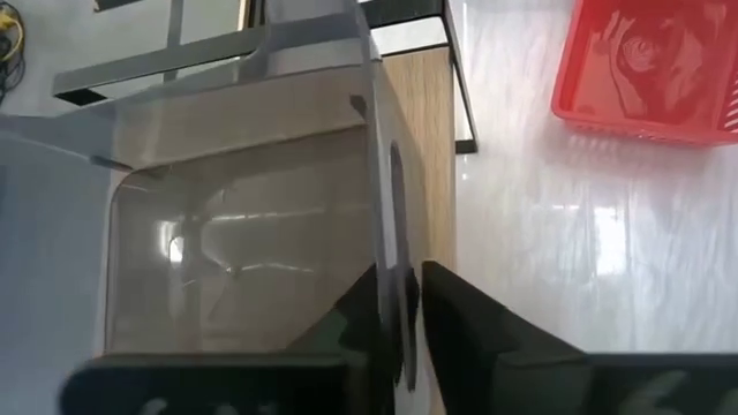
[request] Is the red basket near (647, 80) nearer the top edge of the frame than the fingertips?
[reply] Yes.
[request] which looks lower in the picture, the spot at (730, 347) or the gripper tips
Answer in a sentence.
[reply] In the picture, the spot at (730, 347) appears lower than the gripper tips.
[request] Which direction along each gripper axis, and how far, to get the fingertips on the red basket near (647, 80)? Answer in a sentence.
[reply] For the tool tip to get to the red basket, move it 190 millimetres to the right, 53 millimetres up and 190 millimetres forward.
